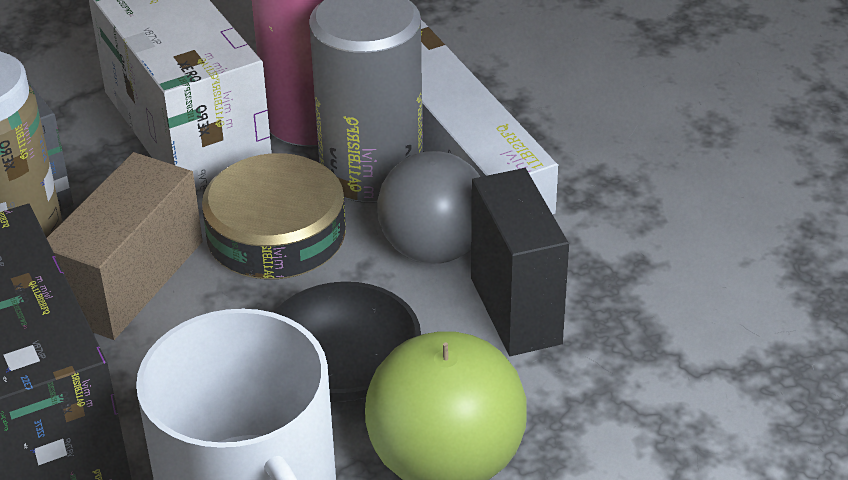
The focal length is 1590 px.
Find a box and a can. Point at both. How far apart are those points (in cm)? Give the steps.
Box: pixel (518, 261), depth: about 84.9 cm
Can: pixel (274, 216), depth: about 93.6 cm
Offset in the image plane: about 14.1 cm
Depth offset = 93.6 - 84.9 = 8.7 cm
Distance = sqrt(offset in the image plane^2 + depth offset^2) = sqrt(14.1^2 + 8.7^2) = 16.6 cm
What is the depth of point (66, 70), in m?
1.11
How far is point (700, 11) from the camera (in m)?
1.16
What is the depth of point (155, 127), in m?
1.00
